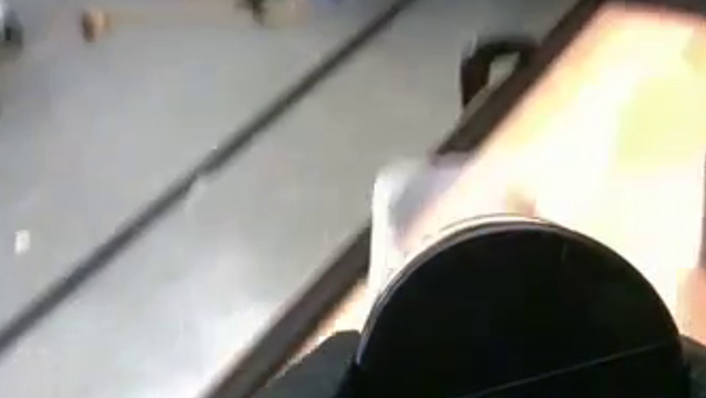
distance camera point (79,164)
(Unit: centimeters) About 224.2 centimeters.
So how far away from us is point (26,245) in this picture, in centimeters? About 196.4 centimeters.
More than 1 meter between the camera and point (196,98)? Yes.
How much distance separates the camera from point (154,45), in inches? About 111.3 inches.
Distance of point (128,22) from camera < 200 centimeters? No.
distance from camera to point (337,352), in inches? About 3.8 inches.
